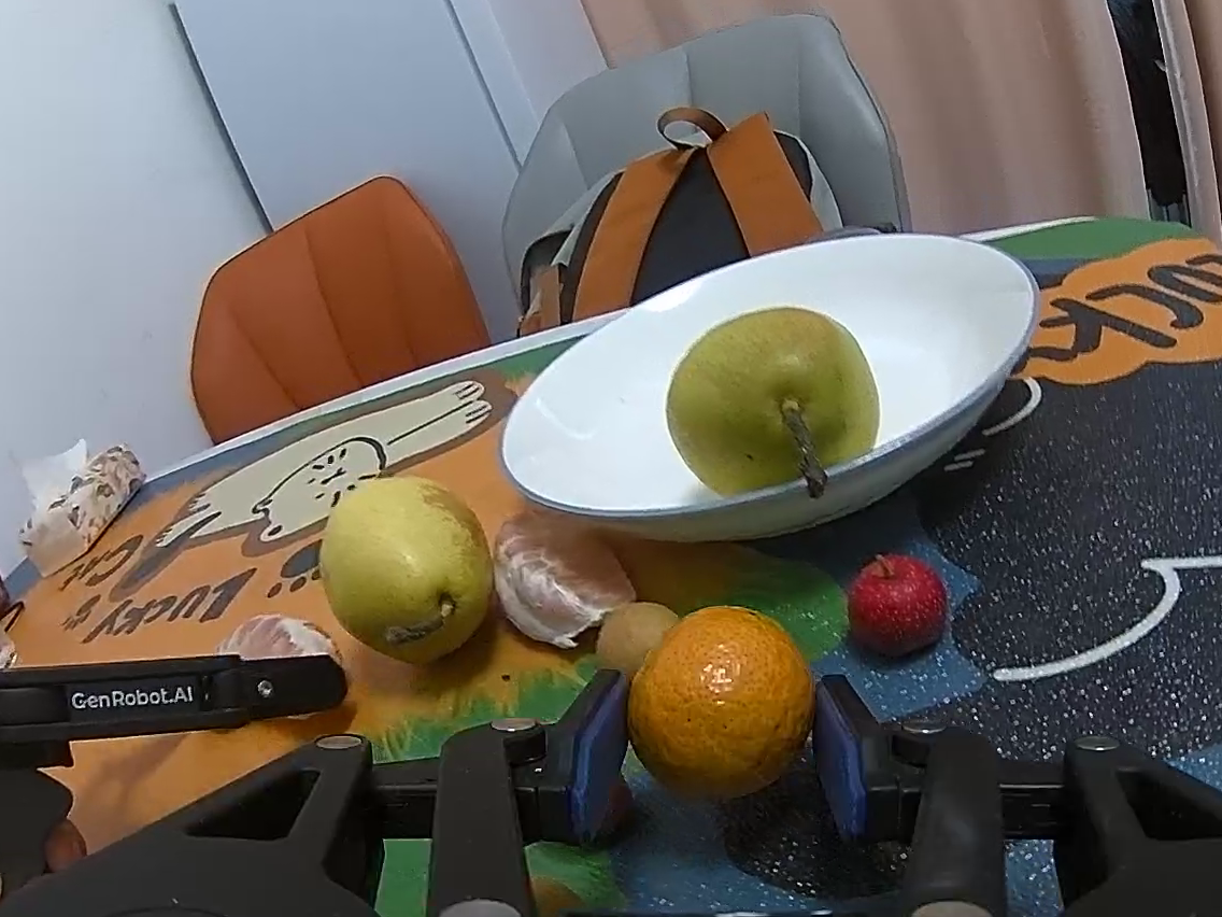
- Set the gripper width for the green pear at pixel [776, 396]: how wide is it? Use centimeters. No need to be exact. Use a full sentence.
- The green pear at pixel [776, 396] is approximately 6 centimeters in width.
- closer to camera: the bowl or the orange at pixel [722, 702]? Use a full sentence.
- Comparing the bowl with the orange at pixel [722, 702], the nearer to the camera is the orange.
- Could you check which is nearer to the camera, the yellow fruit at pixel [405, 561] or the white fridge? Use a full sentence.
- Of the yellow fruit at pixel [405, 561] and the white fridge, the shallower in depth is the yellow fruit.
